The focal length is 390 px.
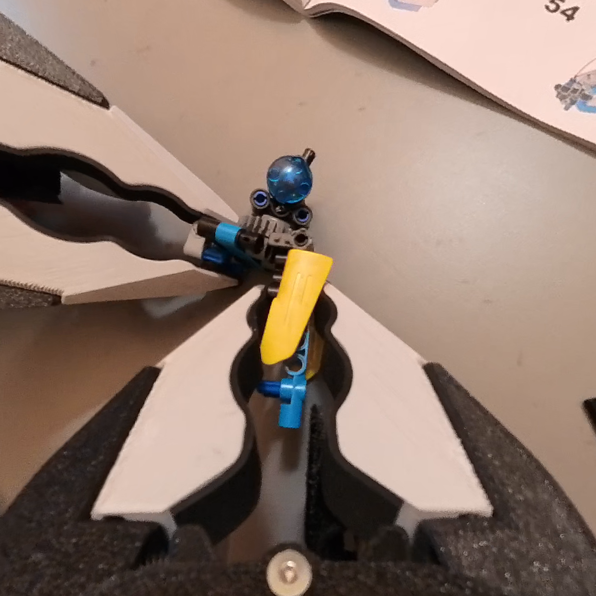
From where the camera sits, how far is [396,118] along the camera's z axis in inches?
6.95

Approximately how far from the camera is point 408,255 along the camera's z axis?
16.0 centimetres

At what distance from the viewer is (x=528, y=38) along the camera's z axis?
166 mm

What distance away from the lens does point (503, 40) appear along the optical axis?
0.167 metres

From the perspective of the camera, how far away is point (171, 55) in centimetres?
21.7

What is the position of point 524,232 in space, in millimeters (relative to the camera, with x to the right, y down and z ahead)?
(87, -24, 151)

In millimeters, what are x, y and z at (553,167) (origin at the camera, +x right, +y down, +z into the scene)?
(99, -49, 155)

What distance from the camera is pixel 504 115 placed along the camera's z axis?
16.5 cm

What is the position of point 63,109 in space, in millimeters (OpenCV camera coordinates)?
(-75, -59, 127)

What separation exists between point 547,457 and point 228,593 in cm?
12.7

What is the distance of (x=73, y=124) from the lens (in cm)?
12.8

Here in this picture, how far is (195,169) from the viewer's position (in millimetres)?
195

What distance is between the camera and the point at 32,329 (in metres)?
0.193
